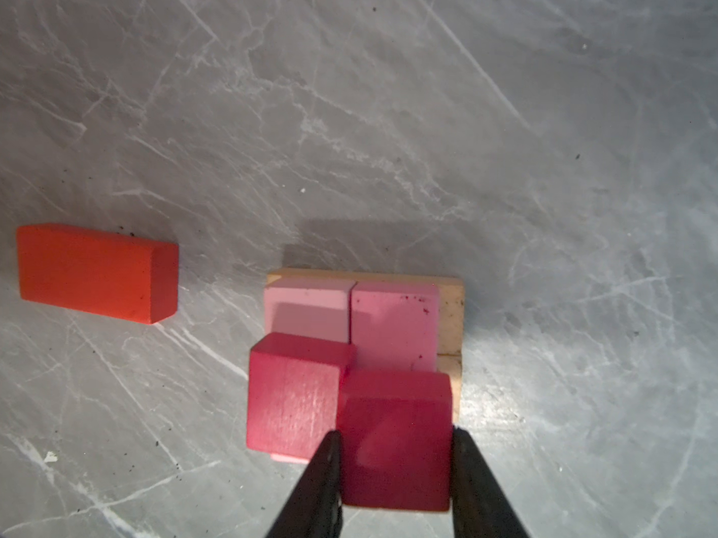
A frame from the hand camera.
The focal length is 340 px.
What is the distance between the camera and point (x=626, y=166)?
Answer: 11.2 cm.
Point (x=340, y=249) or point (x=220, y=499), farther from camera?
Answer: Point (x=220, y=499).
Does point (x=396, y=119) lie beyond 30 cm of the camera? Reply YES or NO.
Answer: NO.
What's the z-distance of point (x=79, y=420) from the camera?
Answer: 18.6 cm.
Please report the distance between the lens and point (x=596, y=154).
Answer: 11.4 cm.
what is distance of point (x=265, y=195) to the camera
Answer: 14.5 cm.
